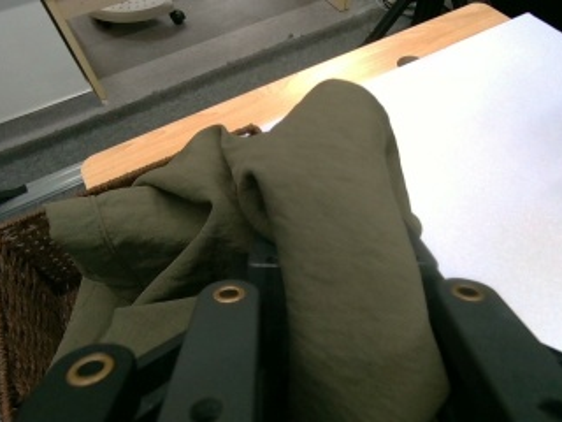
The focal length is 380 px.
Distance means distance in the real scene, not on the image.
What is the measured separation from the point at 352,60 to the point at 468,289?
639 millimetres

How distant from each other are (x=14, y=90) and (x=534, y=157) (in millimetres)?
1505

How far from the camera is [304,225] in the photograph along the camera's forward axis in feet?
0.26

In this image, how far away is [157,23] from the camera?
1771 mm

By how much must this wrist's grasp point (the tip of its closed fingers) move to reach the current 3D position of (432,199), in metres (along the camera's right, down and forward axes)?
(0.177, -0.022, 0.356)

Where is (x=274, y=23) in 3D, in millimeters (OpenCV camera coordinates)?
(-28, -858, 1743)

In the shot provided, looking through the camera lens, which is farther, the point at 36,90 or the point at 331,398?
the point at 36,90

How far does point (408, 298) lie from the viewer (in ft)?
0.23

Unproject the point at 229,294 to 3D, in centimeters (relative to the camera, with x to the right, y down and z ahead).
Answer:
(-1.0, 1.7, 7.7)

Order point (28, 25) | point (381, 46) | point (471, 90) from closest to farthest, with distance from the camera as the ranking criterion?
1. point (471, 90)
2. point (381, 46)
3. point (28, 25)

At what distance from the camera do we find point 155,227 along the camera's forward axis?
14.7cm

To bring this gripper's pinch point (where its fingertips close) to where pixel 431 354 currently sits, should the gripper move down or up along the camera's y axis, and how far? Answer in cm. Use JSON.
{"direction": "down", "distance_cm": 1.8}

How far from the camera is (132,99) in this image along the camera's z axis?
1.49 meters

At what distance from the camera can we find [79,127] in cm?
142.7

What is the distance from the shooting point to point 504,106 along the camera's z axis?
21.78 inches

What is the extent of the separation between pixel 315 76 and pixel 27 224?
46.7cm

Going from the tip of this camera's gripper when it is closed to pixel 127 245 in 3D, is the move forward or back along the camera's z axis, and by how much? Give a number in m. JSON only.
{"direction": "forward", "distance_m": 0.034}

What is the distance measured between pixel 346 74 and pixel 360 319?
61.8cm

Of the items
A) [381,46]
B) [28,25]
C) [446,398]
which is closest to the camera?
[446,398]

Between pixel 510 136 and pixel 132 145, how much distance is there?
1.763 feet

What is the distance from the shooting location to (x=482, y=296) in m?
0.07

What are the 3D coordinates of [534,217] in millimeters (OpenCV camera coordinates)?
(304, 7, 451)

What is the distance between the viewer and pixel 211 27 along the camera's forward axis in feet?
5.72

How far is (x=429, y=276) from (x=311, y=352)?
0.03 m

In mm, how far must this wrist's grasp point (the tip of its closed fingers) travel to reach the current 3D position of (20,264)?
343

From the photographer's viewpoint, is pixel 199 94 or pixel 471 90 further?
pixel 199 94
